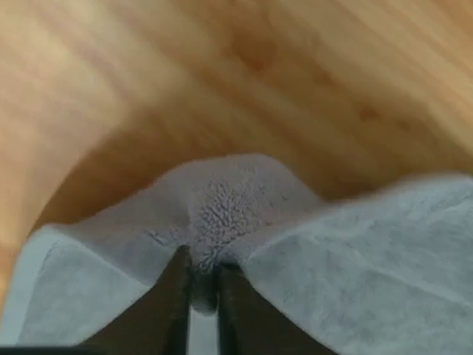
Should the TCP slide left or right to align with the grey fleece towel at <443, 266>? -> right
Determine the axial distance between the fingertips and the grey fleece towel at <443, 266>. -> 7.4 cm
